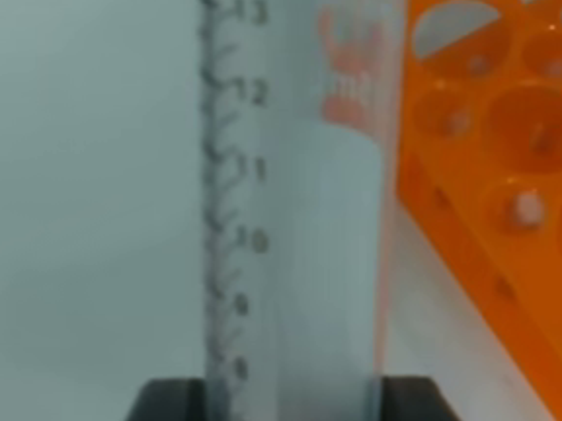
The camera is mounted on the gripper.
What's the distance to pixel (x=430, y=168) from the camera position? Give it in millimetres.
332 mm.

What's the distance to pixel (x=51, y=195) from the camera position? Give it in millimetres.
399 mm.

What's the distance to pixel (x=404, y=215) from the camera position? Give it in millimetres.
380 mm.

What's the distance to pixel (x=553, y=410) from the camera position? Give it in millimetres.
344 mm.

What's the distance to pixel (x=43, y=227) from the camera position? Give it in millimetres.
394 mm.

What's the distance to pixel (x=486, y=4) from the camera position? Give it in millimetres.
363 mm.

